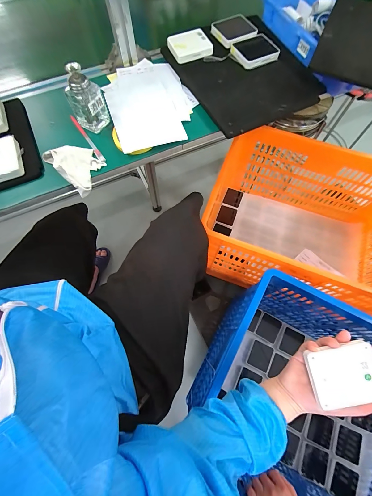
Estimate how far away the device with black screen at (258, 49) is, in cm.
58.1
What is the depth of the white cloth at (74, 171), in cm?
46.9
